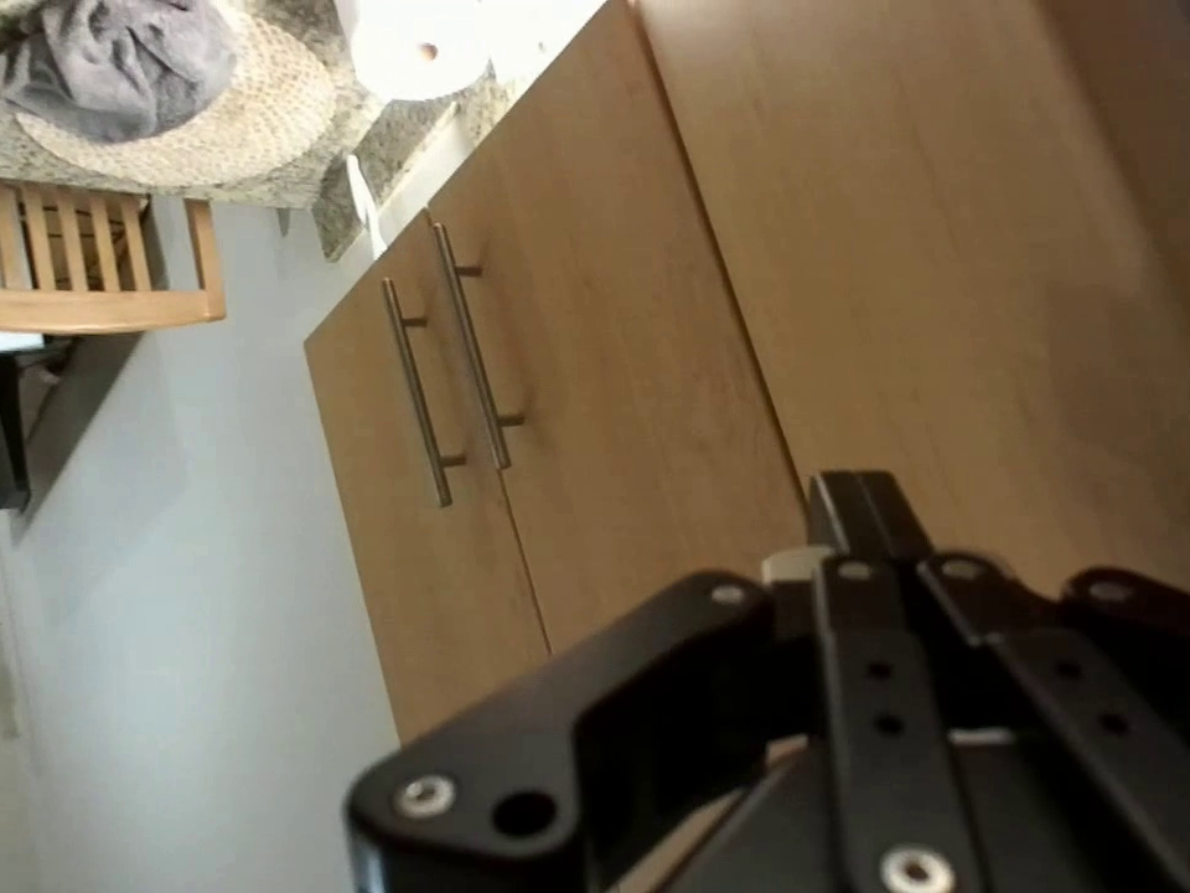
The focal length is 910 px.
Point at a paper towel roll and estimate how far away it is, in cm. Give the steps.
Pixel: (419, 51)
Edges: (350, 50), (486, 50)
Size in pixels = 486 - 350 = 136 px
True size ~ 14.8 cm
Distance = focal length * true size / size in pixels = 910 * 14.8 / 136 = 99.0 cm
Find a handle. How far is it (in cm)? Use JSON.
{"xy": [440, 460], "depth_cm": 74.6}
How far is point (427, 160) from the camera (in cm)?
128.9
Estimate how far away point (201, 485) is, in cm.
203.0
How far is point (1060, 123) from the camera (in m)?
0.383
